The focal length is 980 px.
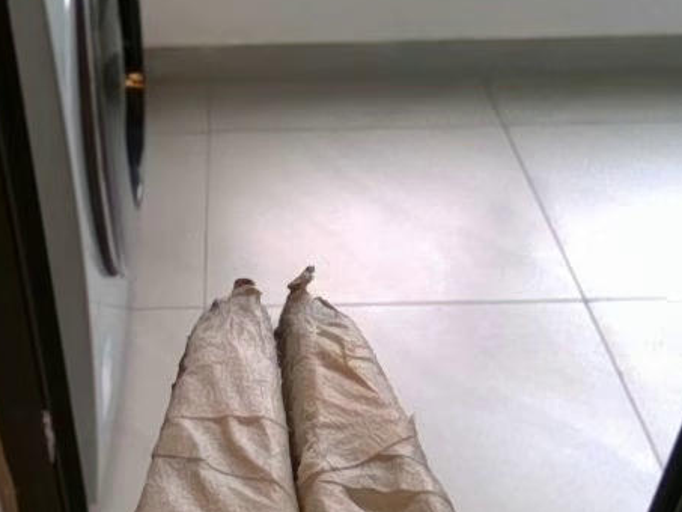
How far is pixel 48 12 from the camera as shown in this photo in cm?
83.2

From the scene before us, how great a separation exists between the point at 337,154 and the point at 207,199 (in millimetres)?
296

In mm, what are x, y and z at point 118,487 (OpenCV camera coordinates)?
(-295, 302, 1251)

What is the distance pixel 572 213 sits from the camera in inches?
72.58

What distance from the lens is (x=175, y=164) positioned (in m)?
1.94

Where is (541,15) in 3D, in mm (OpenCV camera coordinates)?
(402, -496, 2244)

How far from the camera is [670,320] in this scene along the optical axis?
5.227 feet

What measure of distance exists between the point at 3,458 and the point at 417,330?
93.7cm

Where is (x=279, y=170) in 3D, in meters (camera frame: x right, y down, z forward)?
(-0.129, -0.160, 1.934)

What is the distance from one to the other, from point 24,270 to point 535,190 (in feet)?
4.64

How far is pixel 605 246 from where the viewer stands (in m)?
1.76

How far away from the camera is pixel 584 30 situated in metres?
2.27

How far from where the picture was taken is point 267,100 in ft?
7.12

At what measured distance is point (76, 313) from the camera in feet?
3.19

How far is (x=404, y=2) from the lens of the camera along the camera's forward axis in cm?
219.0

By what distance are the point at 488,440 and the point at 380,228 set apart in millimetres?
542
